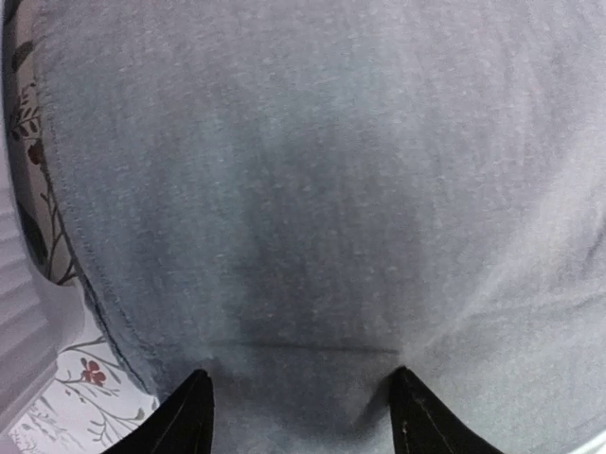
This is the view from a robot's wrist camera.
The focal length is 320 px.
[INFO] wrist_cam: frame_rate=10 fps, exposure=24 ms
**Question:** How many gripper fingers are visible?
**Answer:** Two fingers

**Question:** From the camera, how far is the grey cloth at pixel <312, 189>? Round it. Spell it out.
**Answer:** eight centimetres

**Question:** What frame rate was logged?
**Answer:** 10 fps

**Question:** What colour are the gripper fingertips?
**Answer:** The gripper fingertips are black.

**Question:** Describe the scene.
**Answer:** A piece of fabric with a stitched edge fills most of the view, with a crease running across its lower part. Beneath it on the left is a pale surface with a floral pattern, and a white ribbed object sits at the left edge. Two dark gripper fingertips reach in from the bottom.

